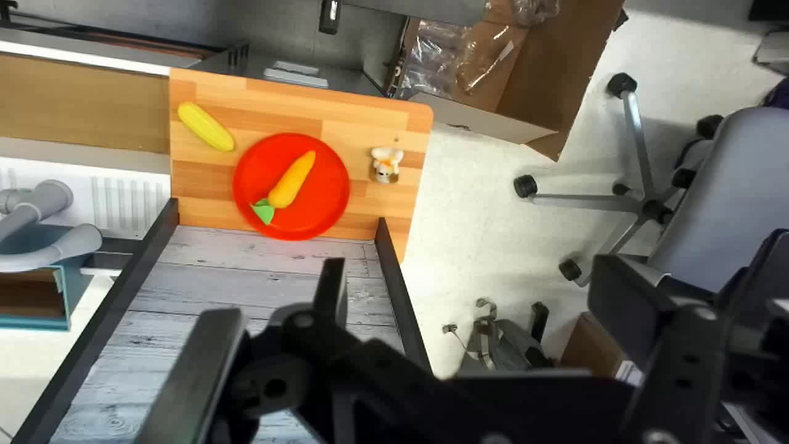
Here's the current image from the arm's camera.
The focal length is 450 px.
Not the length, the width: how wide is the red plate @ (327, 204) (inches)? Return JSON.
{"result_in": 7.1}

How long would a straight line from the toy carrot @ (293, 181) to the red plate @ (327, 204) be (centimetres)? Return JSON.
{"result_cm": 7.9}

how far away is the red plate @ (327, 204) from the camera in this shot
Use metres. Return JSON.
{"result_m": 0.742}

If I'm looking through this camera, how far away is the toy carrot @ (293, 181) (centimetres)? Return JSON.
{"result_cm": 68.3}

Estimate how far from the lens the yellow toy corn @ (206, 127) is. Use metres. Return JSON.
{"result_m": 0.648}

